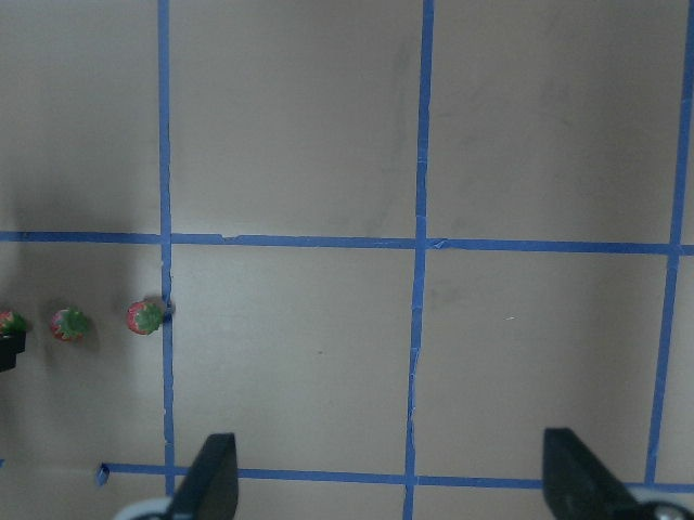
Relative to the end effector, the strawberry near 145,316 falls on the left.
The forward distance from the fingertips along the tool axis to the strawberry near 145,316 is 30cm.
